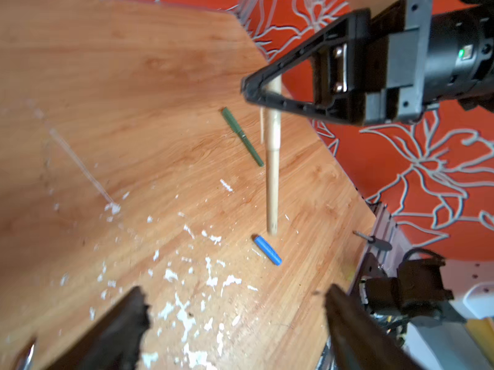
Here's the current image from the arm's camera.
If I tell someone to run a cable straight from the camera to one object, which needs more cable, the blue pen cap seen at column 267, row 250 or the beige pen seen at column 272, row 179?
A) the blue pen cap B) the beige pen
A) the blue pen cap
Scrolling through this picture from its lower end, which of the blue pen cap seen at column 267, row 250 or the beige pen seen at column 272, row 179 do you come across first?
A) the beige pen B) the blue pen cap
B) the blue pen cap
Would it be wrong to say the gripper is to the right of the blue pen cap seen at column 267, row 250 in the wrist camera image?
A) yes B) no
A) yes
